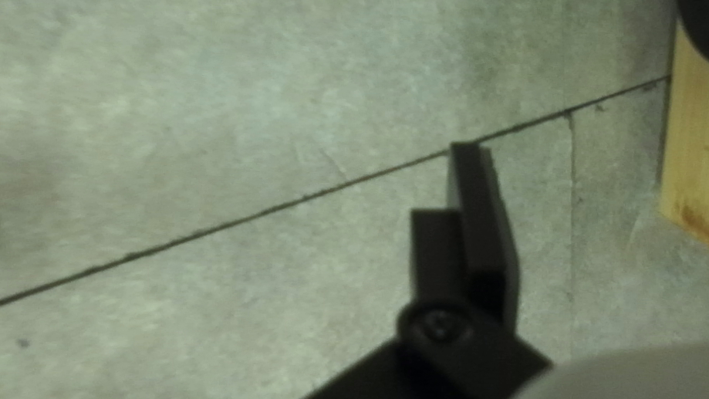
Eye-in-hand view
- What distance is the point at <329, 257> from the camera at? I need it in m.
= 0.209
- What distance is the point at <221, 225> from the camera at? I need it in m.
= 0.194
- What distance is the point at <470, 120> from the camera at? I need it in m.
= 0.208
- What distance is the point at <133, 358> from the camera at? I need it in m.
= 0.199
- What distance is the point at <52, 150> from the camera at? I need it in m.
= 0.170
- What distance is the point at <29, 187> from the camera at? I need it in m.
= 0.172
